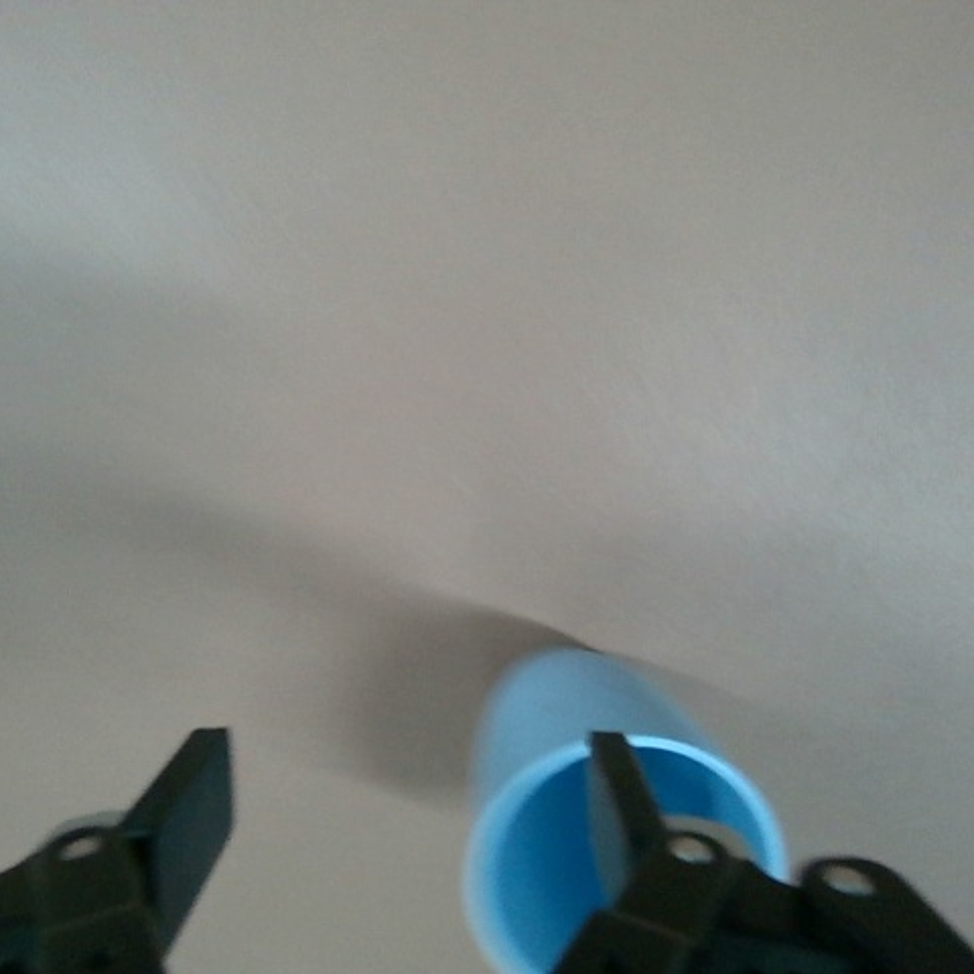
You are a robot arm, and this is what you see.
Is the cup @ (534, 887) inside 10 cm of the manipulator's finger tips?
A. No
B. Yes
B
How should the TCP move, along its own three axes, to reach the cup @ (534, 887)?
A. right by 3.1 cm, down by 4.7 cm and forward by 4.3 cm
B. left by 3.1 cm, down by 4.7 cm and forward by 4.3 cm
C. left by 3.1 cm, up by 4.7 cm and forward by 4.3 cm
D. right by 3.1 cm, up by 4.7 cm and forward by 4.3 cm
A
